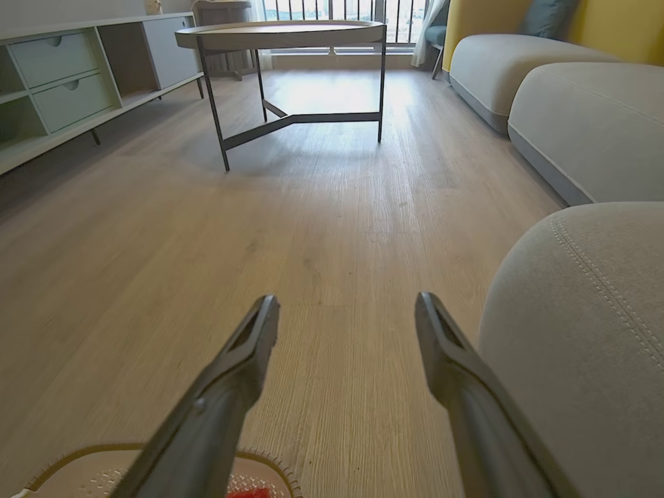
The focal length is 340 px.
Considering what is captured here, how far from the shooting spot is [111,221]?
42.81 inches

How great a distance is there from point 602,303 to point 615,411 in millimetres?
82

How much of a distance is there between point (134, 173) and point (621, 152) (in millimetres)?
1595

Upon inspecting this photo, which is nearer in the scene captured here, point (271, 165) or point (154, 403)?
point (154, 403)

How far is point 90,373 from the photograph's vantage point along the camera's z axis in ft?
2.074

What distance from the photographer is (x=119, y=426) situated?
545 mm

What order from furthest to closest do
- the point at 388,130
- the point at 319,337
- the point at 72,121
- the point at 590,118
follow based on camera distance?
the point at 388,130 > the point at 72,121 > the point at 590,118 > the point at 319,337

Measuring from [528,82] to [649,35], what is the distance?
631 millimetres

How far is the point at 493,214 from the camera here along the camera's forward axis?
99.4 cm

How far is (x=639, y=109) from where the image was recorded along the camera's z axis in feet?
2.291

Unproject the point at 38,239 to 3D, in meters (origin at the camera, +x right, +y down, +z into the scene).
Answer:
(-0.882, -0.028, 1.022)

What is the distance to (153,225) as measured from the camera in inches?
41.44

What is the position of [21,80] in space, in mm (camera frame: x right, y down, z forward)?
(-1029, -559, 1107)

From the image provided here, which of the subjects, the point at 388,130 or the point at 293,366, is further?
the point at 388,130

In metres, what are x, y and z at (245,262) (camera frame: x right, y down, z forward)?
(-0.222, 0.035, 0.877)

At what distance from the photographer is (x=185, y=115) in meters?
2.053

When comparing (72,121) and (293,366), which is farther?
(72,121)

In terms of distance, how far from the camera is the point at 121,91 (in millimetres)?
1798

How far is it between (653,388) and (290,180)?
1162 millimetres

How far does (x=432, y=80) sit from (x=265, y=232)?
2.326m

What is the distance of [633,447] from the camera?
212 mm

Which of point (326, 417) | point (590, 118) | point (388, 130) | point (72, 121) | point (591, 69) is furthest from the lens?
point (388, 130)

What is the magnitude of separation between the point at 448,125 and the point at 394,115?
328mm
